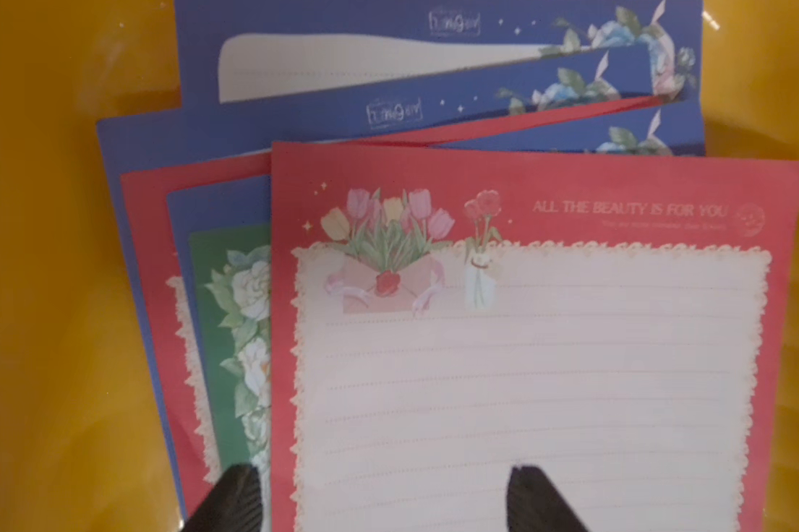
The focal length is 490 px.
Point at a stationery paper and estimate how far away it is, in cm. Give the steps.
Pixel: (547, 323)
Endpoints: (273, 389), (774, 396)
Apparent size = sqrt((774 - 273)**2 + (396 - 389)**2) = 501 px
Physical size ~ 16.9 cm
Depth = focal length * physical size / apparent size = 490 * 16.9 / 501 = 16.5 cm
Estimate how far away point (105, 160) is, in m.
0.127
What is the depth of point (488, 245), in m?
0.148
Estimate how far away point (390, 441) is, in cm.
15.2
